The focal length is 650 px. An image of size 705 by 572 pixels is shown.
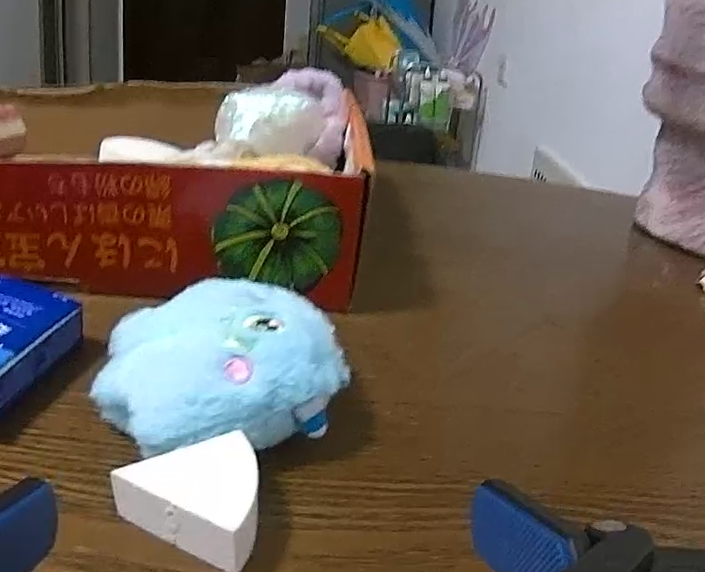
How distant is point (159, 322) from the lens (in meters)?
0.232

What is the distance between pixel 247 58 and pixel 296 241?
15.250ft

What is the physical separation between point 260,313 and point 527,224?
299mm

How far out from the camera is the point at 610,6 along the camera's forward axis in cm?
109.4

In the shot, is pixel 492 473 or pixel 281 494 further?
pixel 492 473

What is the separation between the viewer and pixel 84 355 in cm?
25.7

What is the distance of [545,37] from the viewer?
56.84 inches

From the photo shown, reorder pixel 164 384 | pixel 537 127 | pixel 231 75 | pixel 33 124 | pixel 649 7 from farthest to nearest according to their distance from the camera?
1. pixel 231 75
2. pixel 537 127
3. pixel 649 7
4. pixel 33 124
5. pixel 164 384

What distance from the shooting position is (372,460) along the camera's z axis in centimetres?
22.5

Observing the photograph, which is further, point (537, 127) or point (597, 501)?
point (537, 127)

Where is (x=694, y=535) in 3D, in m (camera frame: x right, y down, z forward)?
(0.128, 0.087, 0.202)

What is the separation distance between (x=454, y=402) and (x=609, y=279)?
193 millimetres

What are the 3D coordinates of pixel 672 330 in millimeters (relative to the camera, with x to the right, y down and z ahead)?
(188, 23, 347)

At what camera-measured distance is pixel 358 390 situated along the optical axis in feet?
0.860

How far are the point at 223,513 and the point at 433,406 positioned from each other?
0.114 metres

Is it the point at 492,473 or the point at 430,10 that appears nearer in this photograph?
the point at 492,473

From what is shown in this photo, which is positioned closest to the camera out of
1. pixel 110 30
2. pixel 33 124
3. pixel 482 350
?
pixel 482 350

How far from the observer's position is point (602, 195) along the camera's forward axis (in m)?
0.574

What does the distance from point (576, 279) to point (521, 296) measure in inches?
2.23

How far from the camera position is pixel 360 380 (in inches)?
10.53

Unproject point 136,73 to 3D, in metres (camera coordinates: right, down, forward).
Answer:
(-1.588, -1.636, 4.543)

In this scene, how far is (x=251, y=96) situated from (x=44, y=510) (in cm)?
28.4

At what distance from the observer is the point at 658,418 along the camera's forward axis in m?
0.267
